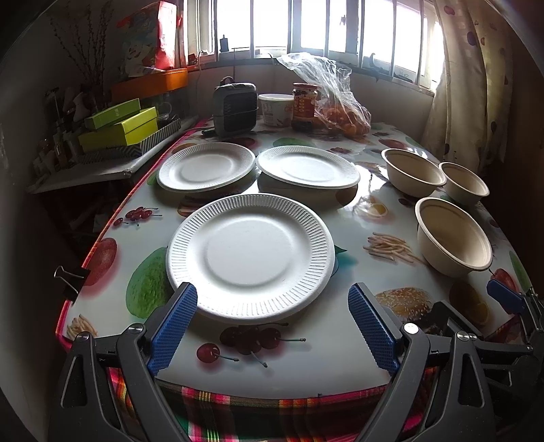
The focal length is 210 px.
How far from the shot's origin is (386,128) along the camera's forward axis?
0.61 metres

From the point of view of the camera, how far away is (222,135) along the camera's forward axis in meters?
0.48

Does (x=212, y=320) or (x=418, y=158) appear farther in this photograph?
(x=418, y=158)

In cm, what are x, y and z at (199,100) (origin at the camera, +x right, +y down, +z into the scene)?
(-28.8, -51.7, 69.3)

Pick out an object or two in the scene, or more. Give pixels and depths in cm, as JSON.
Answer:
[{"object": "food-print oilcloth table", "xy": [306, 360], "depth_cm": 13.9}]

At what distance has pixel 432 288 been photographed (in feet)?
0.58

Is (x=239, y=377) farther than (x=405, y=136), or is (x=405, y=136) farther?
(x=405, y=136)

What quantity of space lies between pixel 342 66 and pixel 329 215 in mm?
557

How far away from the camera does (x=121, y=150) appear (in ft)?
1.43

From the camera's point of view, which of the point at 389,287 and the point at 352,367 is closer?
the point at 352,367

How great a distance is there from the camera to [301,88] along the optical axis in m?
0.44

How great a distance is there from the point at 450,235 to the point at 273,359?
284 millimetres

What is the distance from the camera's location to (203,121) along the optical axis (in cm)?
63.7

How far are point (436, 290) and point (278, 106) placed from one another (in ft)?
1.79

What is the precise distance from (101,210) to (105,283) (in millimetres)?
644

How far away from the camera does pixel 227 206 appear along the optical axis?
26.6cm

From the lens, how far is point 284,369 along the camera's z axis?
0.13 metres

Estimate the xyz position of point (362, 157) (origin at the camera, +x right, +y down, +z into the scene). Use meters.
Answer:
(0.202, -0.157, 0.412)
